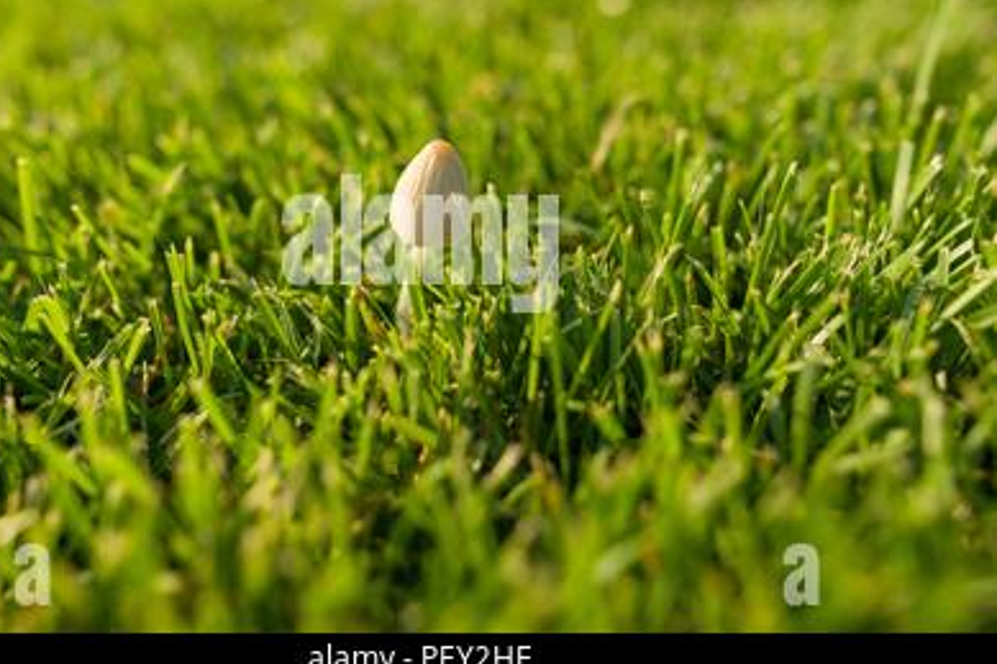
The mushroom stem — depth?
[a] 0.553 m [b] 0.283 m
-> b
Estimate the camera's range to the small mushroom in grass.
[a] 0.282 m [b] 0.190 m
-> a
